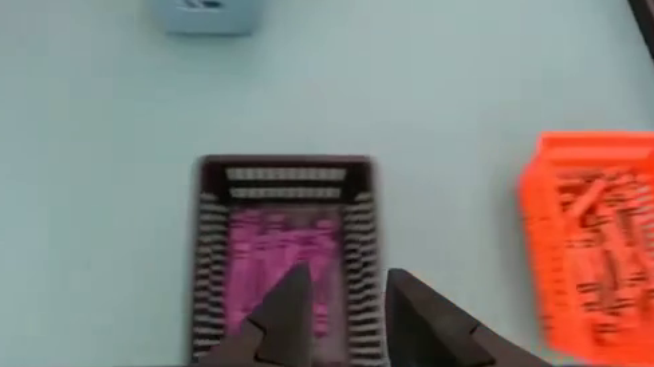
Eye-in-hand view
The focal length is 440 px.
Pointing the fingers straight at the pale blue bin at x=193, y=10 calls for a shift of 100 mm to the left and 85 mm up.
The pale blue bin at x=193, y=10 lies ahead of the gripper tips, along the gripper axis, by 265 mm.
